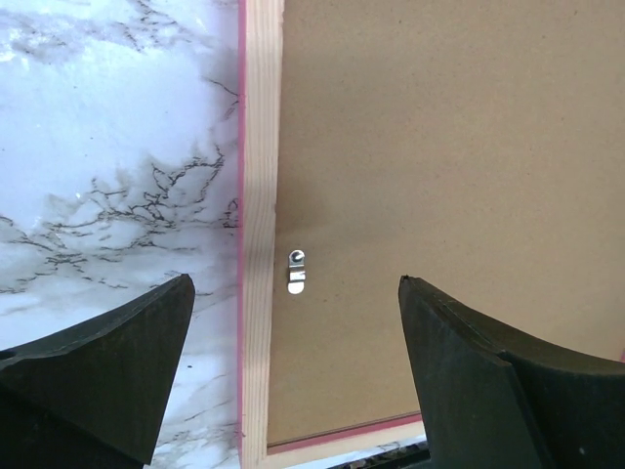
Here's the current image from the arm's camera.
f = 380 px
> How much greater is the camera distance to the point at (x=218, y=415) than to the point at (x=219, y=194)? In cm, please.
Approximately 4.8 cm.
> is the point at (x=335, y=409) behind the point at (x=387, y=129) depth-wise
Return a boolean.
True
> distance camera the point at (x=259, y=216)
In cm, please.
Approximately 18.2 cm.
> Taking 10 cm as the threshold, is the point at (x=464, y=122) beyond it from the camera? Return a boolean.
True
